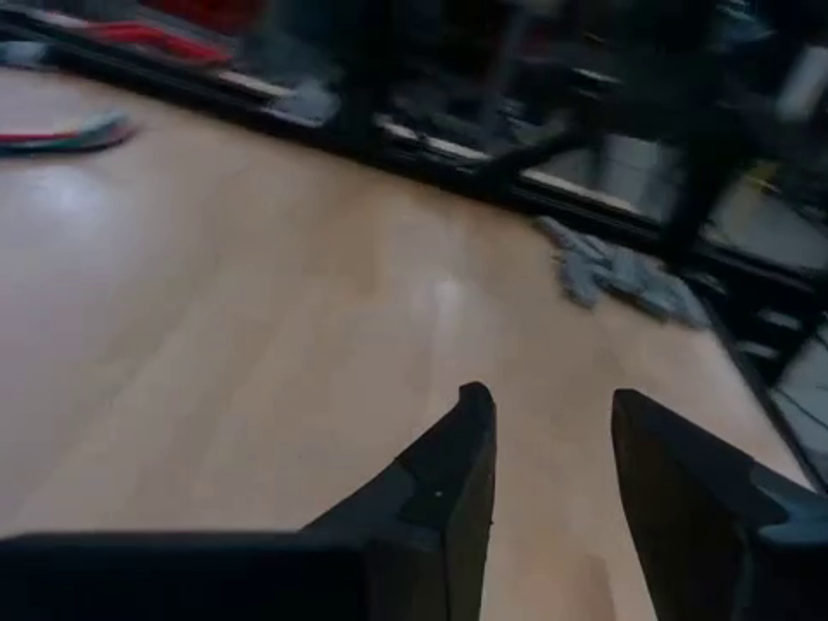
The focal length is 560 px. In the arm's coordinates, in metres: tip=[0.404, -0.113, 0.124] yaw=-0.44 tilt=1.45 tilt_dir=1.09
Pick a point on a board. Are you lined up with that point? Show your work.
Board: pixel (232, 302)
Spot straight below the gripper: below the picture
Error right in the picture ≈ -0.123 m
Error up in the picture ≈ 0.182 m
Picture right, in the arm's axes = (cos(yaw), sin(yaw)) = (cos(-0.44), sin(-0.44)) = (0.905, -0.426)
Picture up, in the arm's axes = (-sin(yaw), cos(yaw)) = (0.426, 0.905)
Move = error right × picture right + error up × picture up = -0.123 × (0.905, -0.426) + 0.182 × (0.426, 0.905) = (-0.034, 0.217) m
Target = tip + move = (0.404, -0.113) + (-0.034, 0.217) = (0.370, 0.104) m
Length of the move = √((-0.034)² + 0.217²) = 0.220 m
Lined up (within 0.02 m)? 0.220 ≥ 0.02, so no
